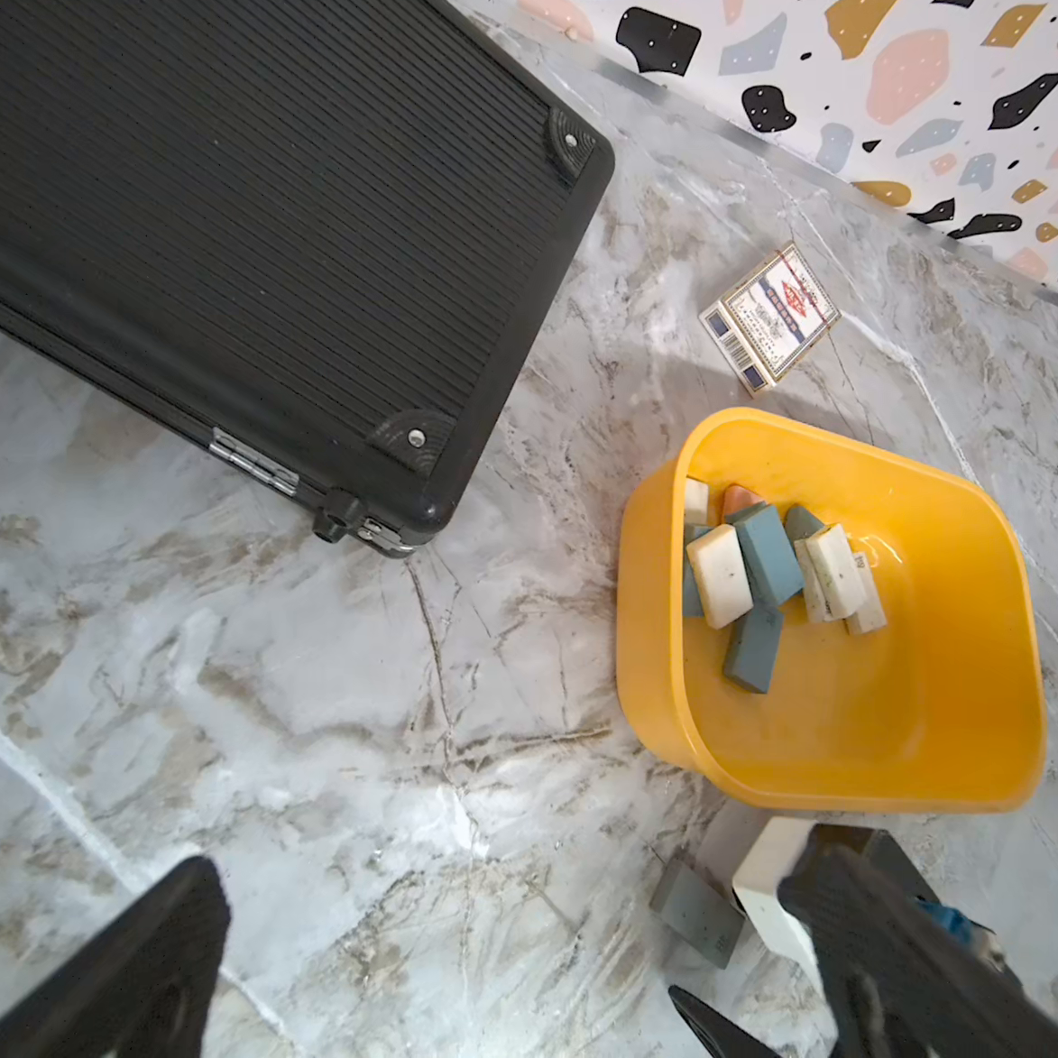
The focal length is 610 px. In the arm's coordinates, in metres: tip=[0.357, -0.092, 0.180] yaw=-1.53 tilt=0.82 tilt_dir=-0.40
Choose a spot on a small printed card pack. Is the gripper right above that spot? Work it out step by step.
Small printed card pack: pixel (769, 315)
Where the gripper would land: (347, 778)
Offset right in the image ≈ 0.229 m
Offset up in the image ≈ 0.239 m
Image right, in the arm's axes = (cos(yaw), sin(yaw)) = (cos(-1.53), sin(-1.53)) = (0.041, -0.999)
Image up, in the arm's axes = (-sin(yaw), cos(yaw)) = (0.999, 0.041)
Move = offset right × image right + offset up × image up = 0.229 × (0.041, -0.999) + 0.239 × (0.999, 0.041) = (0.248, -0.219) m
Goal = tip + move = (0.357, -0.092) + (0.248, -0.219) = (0.605, -0.311) m
Distance to move = √(0.248² + (-0.219)²) = 0.331 m
Lined up (within 0.02 m)? 0.331 ≥ 0.02, so no
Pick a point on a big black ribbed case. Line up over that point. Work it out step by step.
Big black ribbed case: pixel (150, 220)
Where the gripper would land: (347, 778)
Offset right in the image ≈ -0.083 m
Offset up in the image ≈ 0.170 m
Image right, in the arm's axes = (cos(yaw), sin(yaw)) = (cos(-1.53), sin(-1.53)) = (0.041, -0.999)
Image up, in the arm's axes = (-sin(yaw), cos(yaw)) = (0.999, 0.041)
Move = offset right × image right + offset up × image up = -0.083 × (0.041, -0.999) + 0.170 × (0.999, 0.041) = (0.166, 0.090) m
Goal = tip + move = (0.357, -0.092) + (0.166, 0.090) = (0.523, -0.002) m
Distance to move = √(0.166² + 0.090²) = 0.189 m
Lined up already (within 0.02 m)? 0.189 ≥ 0.02, so no
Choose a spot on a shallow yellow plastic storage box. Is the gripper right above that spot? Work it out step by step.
Shallow yellow plastic storage box: pixel (907, 698)
Where the gripper would land: (347, 778)
Offset right in the image ≈ 0.329 m
Offset up in the image ≈ 0.029 m
Image right, in the arm's axes = (cos(yaw), sin(yaw)) = (cos(-1.53), sin(-1.53)) = (0.041, -0.999)
Image up, in the arm's axes = (-sin(yaw), cos(yaw)) = (0.999, 0.041)
Move = offset right × image right + offset up × image up = 0.329 × (0.041, -0.999) + 0.029 × (0.999, 0.041) = (0.042, -0.327) m
Goal = tip + move = (0.357, -0.092) + (0.042, -0.327) = (0.399, -0.419) m
Distance to move = √(0.042² + (-0.327)²) = 0.330 m
Lined up (within 0.02 m)? 0.330 ≥ 0.02, so no
